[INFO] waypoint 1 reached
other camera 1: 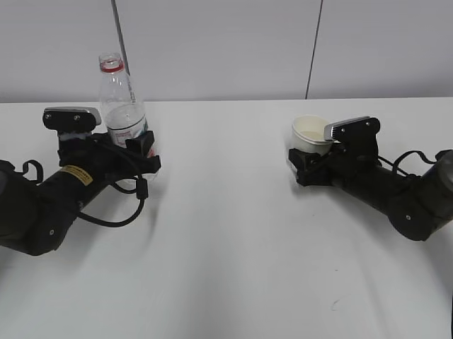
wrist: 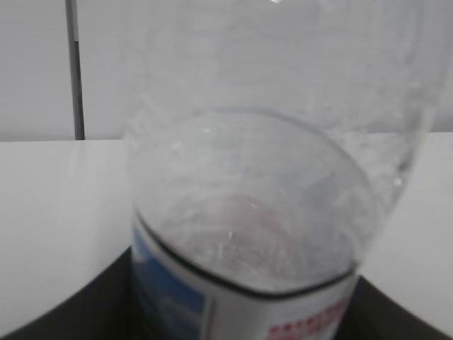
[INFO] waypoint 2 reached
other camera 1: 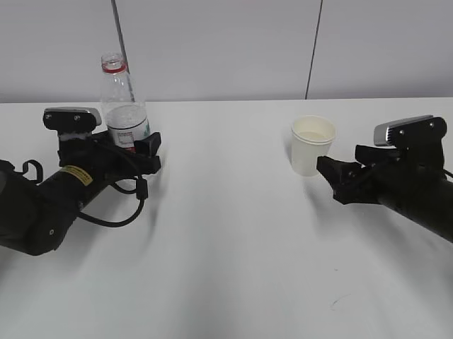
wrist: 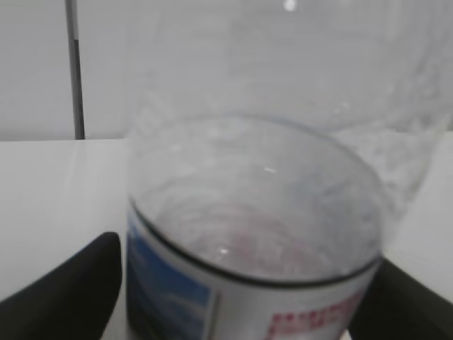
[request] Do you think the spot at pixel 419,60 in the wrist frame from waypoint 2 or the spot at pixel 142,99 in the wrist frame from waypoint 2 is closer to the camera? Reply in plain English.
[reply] The spot at pixel 142,99 in the wrist frame from waypoint 2, by the look of it.
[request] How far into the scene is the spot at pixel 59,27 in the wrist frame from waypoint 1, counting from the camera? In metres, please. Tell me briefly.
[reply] Close to 0.278 m.
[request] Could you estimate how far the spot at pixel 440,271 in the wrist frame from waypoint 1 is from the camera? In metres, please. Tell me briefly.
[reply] Roughly 0.268 m.
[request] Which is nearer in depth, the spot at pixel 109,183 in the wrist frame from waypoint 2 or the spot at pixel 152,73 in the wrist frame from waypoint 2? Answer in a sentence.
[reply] The closer one is the spot at pixel 109,183 in the wrist frame from waypoint 2.
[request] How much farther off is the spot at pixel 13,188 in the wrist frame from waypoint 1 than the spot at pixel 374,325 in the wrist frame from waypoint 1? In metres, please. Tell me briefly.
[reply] My estimate is 0.176 m.
